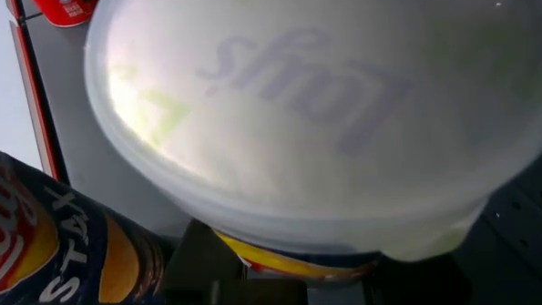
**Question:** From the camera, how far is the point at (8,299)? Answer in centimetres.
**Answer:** 9.8

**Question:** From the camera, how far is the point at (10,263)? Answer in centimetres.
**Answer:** 9.6

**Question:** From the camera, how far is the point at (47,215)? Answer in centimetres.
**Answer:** 11.6

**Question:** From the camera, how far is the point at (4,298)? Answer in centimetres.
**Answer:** 9.7

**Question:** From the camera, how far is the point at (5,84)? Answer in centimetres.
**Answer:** 33.2

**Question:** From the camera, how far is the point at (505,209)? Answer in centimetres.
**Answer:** 22.2

